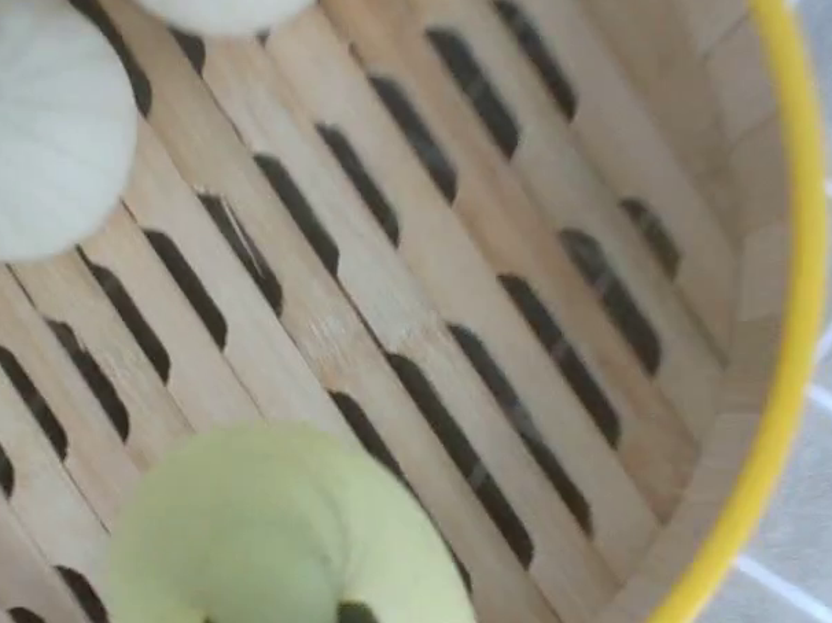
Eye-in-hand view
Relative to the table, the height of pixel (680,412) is 1.6 inches.
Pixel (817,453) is 0.0 inches above the table.
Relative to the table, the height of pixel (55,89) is 2.4 inches.
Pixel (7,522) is 1.5 inches above the table.
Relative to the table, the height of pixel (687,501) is 1.7 inches.
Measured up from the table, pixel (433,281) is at 1.5 inches.
